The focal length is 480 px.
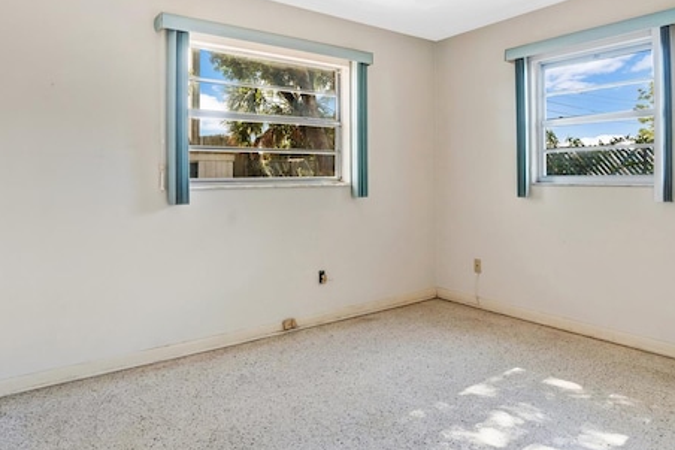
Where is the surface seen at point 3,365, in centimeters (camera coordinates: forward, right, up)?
(264, -171, -71)

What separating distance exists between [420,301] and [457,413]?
2066mm

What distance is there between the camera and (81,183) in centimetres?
276

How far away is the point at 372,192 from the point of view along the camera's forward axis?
13.1 ft

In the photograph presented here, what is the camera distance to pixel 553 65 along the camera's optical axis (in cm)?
345

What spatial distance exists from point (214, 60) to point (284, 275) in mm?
1593

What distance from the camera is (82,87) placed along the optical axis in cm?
272

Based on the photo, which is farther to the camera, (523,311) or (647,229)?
(523,311)

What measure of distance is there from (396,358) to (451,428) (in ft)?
2.87

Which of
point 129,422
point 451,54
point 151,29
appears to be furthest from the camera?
point 451,54

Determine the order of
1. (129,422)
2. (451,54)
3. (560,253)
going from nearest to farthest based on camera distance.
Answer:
1. (129,422)
2. (560,253)
3. (451,54)

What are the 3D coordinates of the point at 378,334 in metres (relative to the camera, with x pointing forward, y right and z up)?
(3.50, 0.31, -0.78)

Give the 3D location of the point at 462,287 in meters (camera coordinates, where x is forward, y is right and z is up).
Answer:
(4.23, 1.12, -0.55)

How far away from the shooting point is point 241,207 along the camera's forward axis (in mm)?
3340

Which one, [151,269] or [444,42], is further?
[444,42]

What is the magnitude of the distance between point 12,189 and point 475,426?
2.59 metres

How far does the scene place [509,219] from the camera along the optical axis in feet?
12.3

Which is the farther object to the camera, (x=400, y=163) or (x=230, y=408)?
(x=400, y=163)

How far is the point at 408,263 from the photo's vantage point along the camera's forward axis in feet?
14.0

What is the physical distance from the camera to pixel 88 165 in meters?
2.77

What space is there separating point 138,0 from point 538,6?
2737 mm

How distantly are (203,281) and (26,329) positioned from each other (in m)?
0.96

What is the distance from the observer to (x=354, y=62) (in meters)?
3.75
